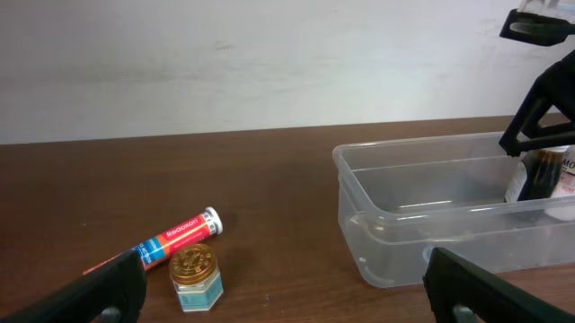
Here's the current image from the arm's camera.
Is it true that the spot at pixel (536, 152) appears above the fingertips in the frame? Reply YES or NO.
YES
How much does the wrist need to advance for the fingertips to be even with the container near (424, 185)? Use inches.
9.8 inches
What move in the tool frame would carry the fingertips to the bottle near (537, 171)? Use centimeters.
27.3 centimeters to the right; 7.6 centimeters down; 21.0 centimeters forward
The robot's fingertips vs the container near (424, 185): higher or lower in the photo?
lower
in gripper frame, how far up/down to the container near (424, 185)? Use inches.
4.6 inches down
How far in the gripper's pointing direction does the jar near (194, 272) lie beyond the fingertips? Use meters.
0.106 meters
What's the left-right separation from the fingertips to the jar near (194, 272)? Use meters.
0.078 meters to the left
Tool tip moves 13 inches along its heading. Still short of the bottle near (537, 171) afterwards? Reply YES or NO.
NO
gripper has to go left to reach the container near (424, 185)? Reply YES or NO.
NO
